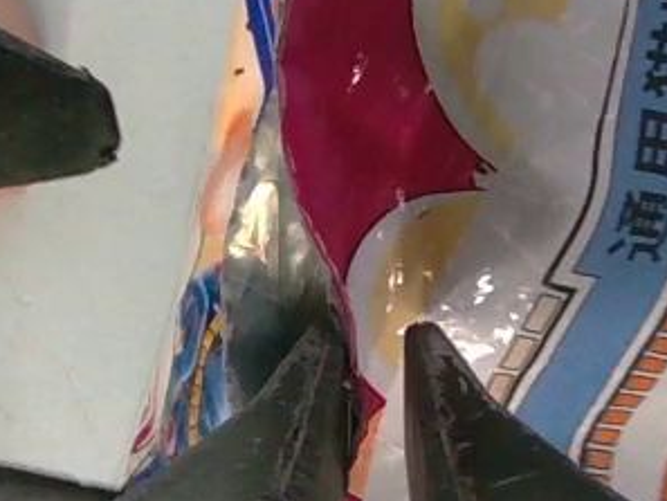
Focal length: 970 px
Could you estimate how far pixel (645, 140) is from the camera? Answer in a sentence.
Seen from the camera, pixel (645, 140) lies at a depth of 15.0 cm.
Distance from pixel (495, 84) to pixel (645, 140)? Answer in a sentence.
The distance separating pixel (645, 140) and pixel (495, 84) is roughly 2.8 cm.
How far is pixel (611, 167) away from pixel (342, 311)? Answer in a sentence.
Between pixel (611, 167) and pixel (342, 311), the distance is 4.8 cm.
Estimate how far from the lens pixel (470, 225) is. Answer in a sentence.
The range from the camera to pixel (470, 225) is 14.8 cm.
Work out how far pixel (281, 347) is from the camera's viewpoint. Answer in a sentence.
The range from the camera to pixel (281, 347) is 13.8 cm.
Can you tell how far pixel (342, 311) is from the camera? Answer in a sentence.
Seen from the camera, pixel (342, 311) lies at a depth of 14.0 cm.
distance camera pixel (611, 167)
Answer in a sentence.
The distance from the camera to pixel (611, 167) is 14.8 cm.
